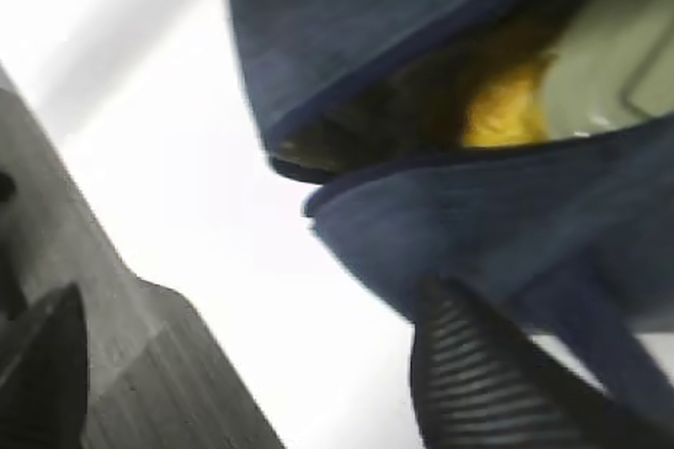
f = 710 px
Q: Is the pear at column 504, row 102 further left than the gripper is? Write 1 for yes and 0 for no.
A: 0
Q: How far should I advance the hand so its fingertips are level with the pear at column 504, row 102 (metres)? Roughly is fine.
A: 0.16 m
